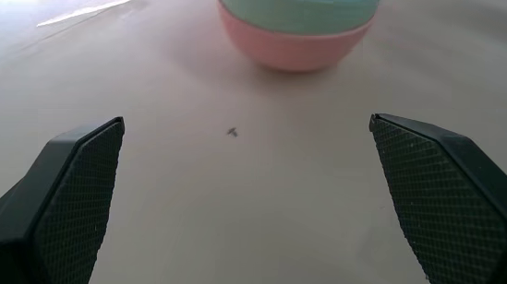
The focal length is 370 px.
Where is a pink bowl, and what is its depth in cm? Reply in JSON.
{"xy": [293, 47], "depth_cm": 26.2}
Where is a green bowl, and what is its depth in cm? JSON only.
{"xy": [298, 10], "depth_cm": 24.3}
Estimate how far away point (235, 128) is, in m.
0.253
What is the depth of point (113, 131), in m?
0.091
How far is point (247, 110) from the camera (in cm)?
26.7
